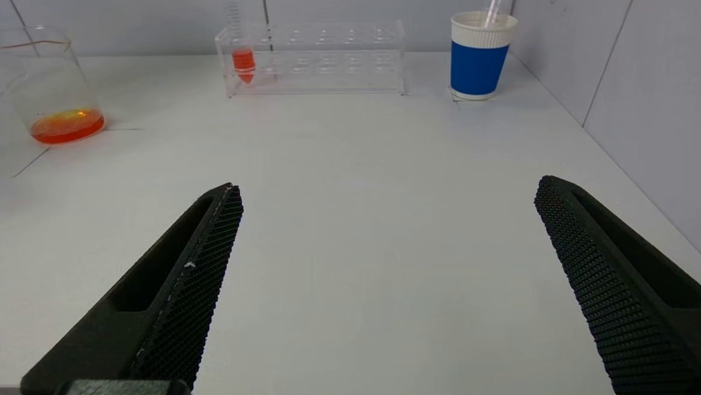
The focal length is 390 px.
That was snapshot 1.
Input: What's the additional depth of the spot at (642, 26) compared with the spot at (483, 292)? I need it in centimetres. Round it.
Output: ~8 centimetres.
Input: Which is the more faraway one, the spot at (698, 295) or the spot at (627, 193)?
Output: The spot at (627, 193).
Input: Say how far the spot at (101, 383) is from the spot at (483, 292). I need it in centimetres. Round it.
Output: ~24 centimetres.
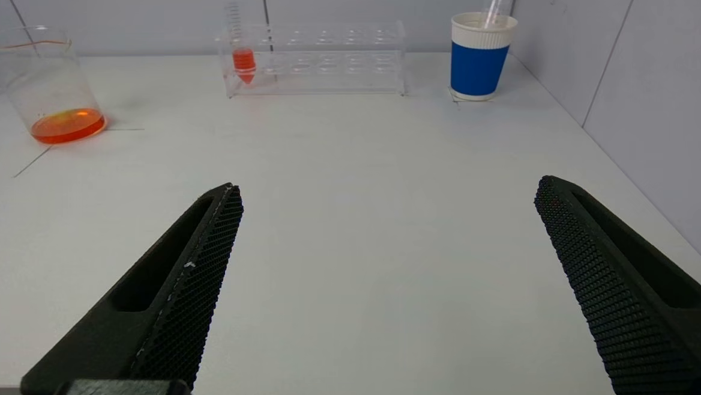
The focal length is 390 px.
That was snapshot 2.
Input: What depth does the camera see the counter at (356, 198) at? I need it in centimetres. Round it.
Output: ~35 centimetres.
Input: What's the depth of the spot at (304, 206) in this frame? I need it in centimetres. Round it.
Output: ~34 centimetres.
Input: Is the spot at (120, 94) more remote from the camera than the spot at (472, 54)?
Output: Yes.
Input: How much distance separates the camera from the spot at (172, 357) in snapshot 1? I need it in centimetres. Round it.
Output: ~8 centimetres.
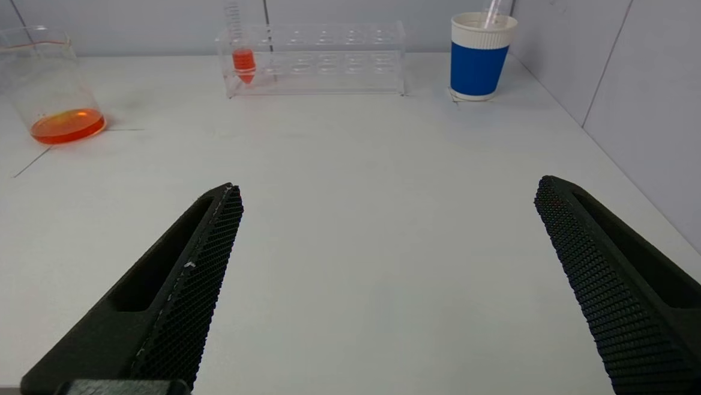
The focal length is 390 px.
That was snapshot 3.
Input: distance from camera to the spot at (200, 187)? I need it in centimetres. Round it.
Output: ~37 centimetres.
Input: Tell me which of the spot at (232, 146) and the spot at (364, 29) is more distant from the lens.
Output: The spot at (364, 29).
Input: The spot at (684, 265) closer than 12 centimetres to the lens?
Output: No.
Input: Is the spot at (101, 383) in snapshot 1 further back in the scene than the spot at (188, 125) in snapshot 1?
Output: No.
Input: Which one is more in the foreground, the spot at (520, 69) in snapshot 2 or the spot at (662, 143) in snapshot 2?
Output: The spot at (662, 143) in snapshot 2.
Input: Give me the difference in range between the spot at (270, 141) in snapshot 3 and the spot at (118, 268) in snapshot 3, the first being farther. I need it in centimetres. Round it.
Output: ~14 centimetres.
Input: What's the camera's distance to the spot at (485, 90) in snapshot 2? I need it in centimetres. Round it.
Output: ~49 centimetres.
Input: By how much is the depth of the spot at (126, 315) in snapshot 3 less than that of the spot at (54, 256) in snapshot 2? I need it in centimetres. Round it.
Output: 22 centimetres.
